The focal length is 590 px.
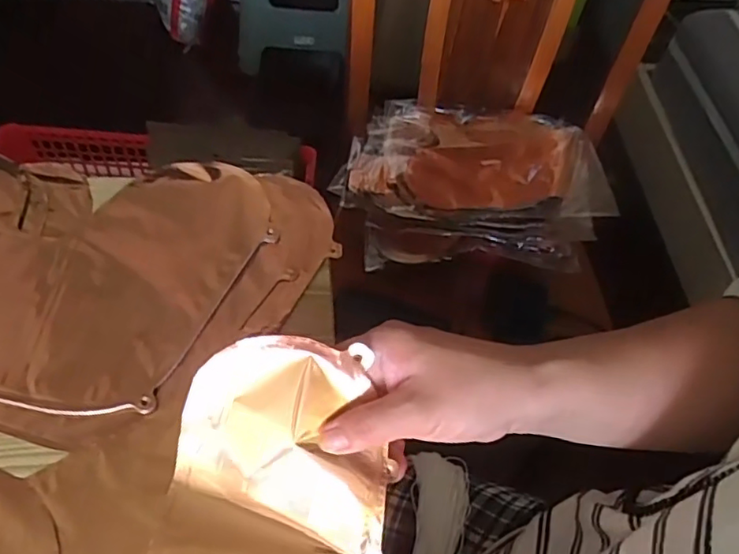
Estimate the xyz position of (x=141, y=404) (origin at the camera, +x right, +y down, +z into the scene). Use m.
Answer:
(-0.139, 0.078, 0.350)

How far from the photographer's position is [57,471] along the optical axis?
1.064 feet

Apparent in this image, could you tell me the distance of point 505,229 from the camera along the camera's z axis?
0.793 metres

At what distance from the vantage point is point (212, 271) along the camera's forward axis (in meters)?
0.421

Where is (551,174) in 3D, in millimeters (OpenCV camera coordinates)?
(244, -136, 824)

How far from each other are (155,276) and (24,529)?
0.177 metres

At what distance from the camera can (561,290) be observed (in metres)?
0.818

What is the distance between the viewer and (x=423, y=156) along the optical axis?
84.1 centimetres

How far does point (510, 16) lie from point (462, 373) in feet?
2.433

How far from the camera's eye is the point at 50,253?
41.4 cm

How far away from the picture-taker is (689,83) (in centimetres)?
157.2

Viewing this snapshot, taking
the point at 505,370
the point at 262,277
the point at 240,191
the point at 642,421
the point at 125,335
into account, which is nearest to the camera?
the point at 505,370

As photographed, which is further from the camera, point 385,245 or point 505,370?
point 385,245

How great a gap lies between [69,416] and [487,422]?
244 millimetres

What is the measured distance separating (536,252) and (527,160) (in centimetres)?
18.8

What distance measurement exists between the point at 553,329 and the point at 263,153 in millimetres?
479

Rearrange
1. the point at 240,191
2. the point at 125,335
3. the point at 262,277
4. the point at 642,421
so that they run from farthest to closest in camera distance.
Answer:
the point at 240,191, the point at 262,277, the point at 125,335, the point at 642,421

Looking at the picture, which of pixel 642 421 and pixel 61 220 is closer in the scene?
pixel 642 421

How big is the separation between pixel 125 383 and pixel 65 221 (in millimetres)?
150

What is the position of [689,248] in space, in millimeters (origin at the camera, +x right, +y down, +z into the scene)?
(808, -66, 1547)

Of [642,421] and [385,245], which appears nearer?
[642,421]

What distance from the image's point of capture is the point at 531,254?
31.02 inches

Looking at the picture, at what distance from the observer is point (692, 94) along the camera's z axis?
1593 millimetres
